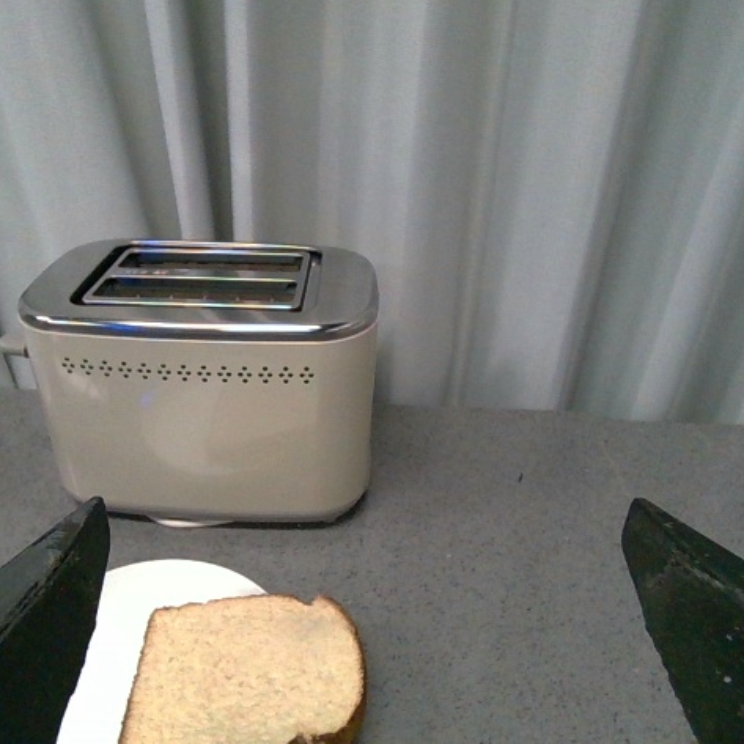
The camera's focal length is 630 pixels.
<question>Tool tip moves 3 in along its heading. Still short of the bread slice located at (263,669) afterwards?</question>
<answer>yep</answer>
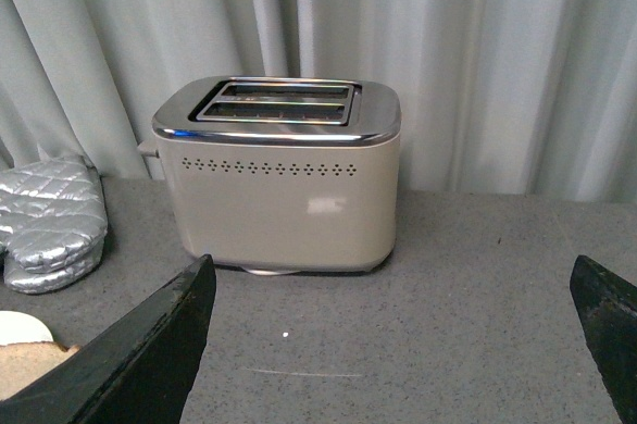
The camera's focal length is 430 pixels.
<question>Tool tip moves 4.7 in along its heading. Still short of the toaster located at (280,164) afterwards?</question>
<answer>yep</answer>
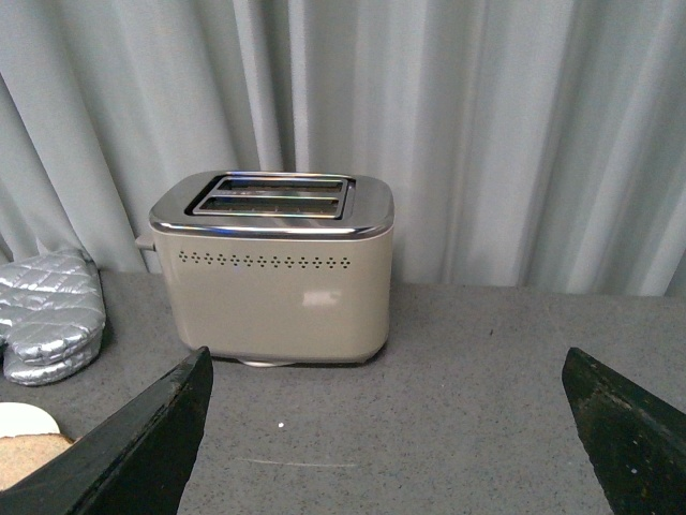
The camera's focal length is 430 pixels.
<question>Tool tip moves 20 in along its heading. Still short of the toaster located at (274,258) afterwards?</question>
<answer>nope</answer>
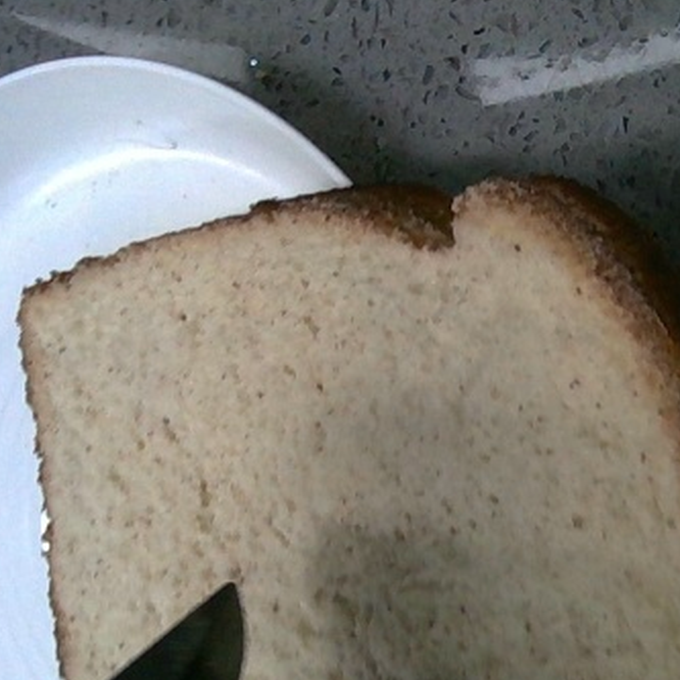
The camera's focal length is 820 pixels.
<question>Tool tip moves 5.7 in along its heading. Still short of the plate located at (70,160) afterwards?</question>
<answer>nope</answer>
